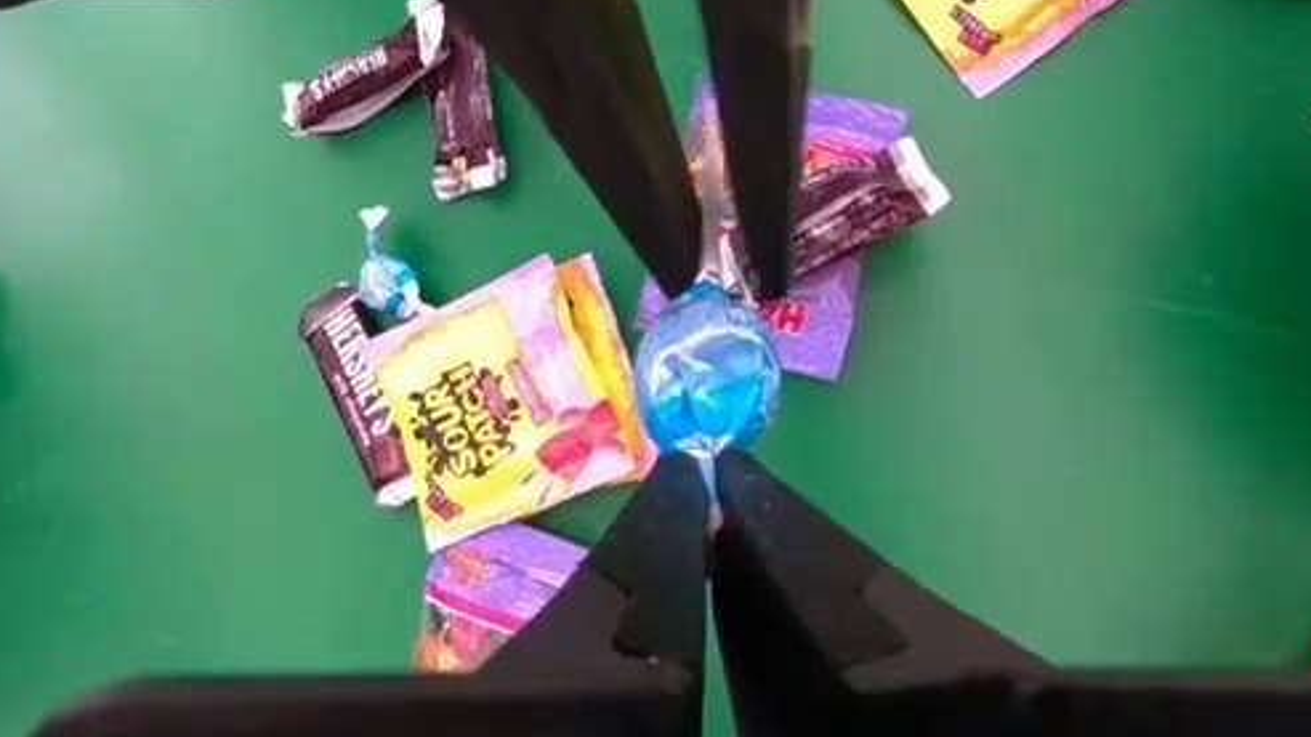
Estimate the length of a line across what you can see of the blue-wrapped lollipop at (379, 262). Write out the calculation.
Actual span ≈ 4.1 cm
Endpoints: (363, 212), (398, 318)
Apparent span = sqrt((398 - 363)^2 + (318 - 212)^2) = 112 px
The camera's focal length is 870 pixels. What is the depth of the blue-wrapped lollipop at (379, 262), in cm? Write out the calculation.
Distance from the camera = focal length * actual span / apparent span = 870 * 4.1 / 112 = 31.8 cm
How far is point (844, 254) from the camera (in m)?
0.275
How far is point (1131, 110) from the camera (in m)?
0.277
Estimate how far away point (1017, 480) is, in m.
0.268
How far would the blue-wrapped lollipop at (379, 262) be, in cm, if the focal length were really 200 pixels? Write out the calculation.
Distance from the camera = focal length * actual span / apparent span = 200 * 4.1 / 112 = 7.3 cm
